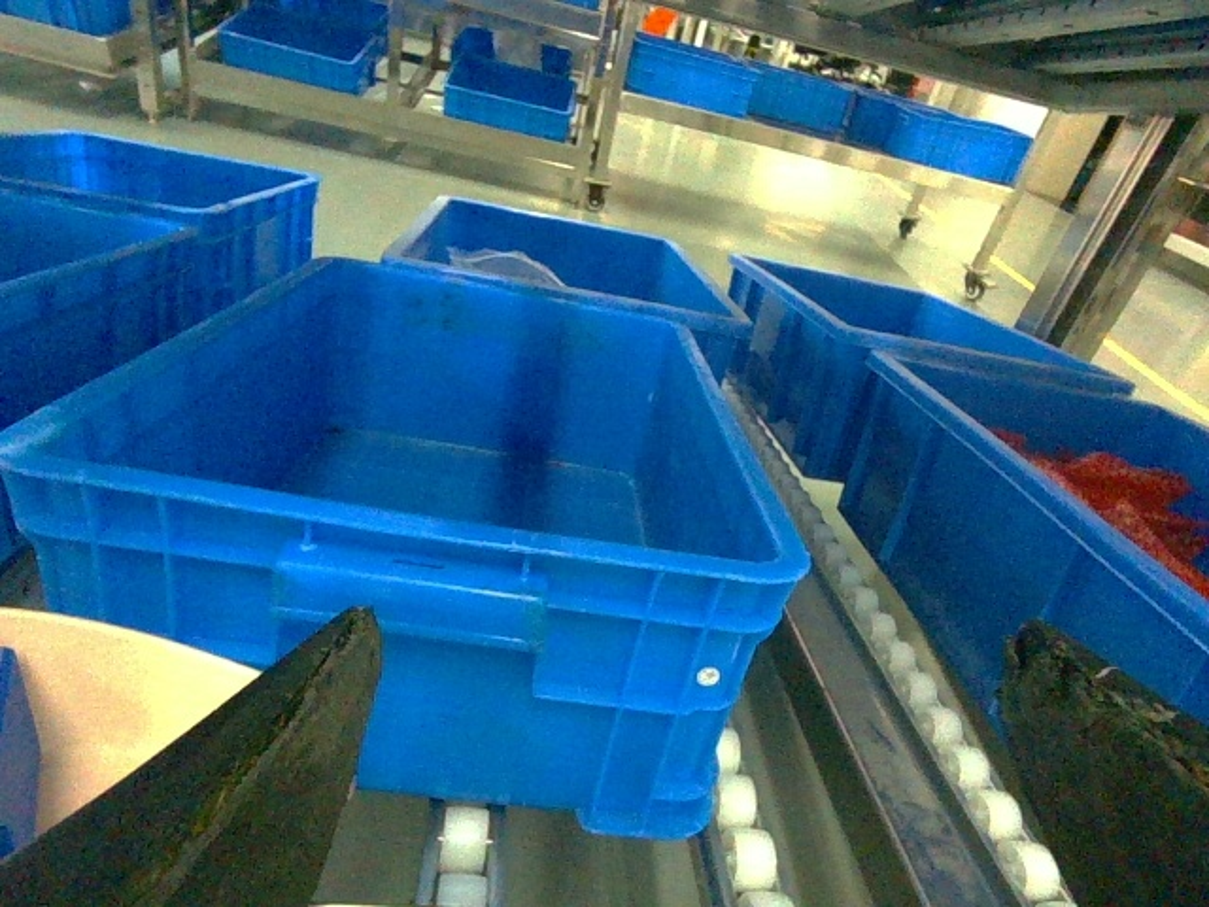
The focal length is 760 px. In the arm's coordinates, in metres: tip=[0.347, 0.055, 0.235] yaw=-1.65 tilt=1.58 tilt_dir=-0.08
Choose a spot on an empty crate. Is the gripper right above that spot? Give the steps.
Empty crate: at (407, 530)
Going straight down, the gripper lands: below the picture
Gap right in the picture ≈ -0.069 m
Gap up in the picture ≈ 0.158 m
Picture right, in the arm's axes = (cos(yaw), sin(yaw)) = (cos(-1.65), sin(-1.65)) = (-0.079, -0.997)
Picture up, in the arm's axes = (-sin(yaw), cos(yaw)) = (0.997, -0.079)
Move = gap right × picture right + gap up × picture up = -0.069 × (-0.079, -0.997) + 0.158 × (0.997, -0.079) = (0.163, 0.056) m
New position = tip + move = (0.347, 0.055) + (0.163, 0.056) = (0.510, 0.111) m
Length of the move = √(0.163² + 0.056²) = 0.172 m
Lined up (within 0.02 m)? 0.172 ≥ 0.02, so no
